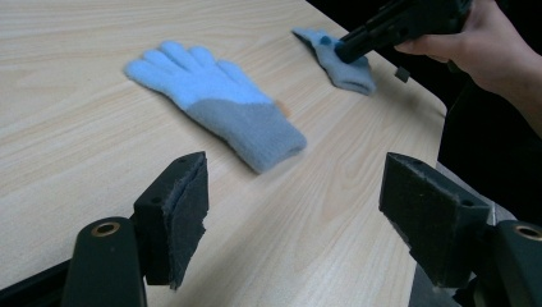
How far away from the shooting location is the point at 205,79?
0.21m

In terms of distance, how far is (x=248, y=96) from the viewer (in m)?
0.21

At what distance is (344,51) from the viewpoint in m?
0.32

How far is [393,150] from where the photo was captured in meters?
0.27

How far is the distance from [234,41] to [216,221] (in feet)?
0.66

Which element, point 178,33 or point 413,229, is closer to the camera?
point 413,229

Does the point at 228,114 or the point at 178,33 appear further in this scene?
the point at 178,33

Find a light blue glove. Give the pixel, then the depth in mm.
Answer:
[217, 106], 186 mm

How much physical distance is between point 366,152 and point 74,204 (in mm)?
217

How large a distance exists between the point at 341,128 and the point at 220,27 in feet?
0.53

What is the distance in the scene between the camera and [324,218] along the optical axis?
183 mm

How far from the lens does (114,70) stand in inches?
7.43

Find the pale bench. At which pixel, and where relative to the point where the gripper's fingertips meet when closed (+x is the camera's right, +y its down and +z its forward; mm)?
[76,58], offset (-139, -71, 69)

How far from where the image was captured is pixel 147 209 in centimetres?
6.6

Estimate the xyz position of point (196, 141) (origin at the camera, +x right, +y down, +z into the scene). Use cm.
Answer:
(-4.8, -0.8, 18.0)

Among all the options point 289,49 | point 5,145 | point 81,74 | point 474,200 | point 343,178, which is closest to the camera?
point 474,200

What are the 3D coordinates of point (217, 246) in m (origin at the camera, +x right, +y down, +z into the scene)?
(-0.027, 0.048, 0.142)

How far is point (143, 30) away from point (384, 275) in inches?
10.23

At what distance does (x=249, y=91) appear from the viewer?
219mm
